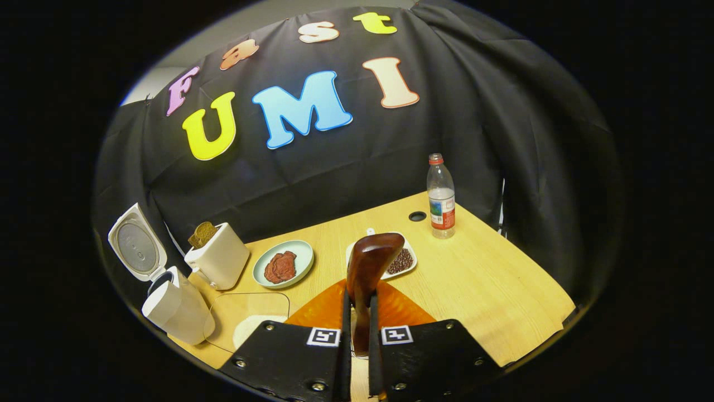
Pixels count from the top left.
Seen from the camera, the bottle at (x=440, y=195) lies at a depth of 34.3 centimeters.
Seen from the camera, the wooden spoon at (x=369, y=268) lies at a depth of 9.2 centimeters.
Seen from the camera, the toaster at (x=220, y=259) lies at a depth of 39.2 centimeters.
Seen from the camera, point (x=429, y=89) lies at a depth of 54.5 centimeters.
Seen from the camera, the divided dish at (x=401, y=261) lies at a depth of 36.6 centimeters.
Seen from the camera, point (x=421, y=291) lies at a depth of 28.5 centimeters.
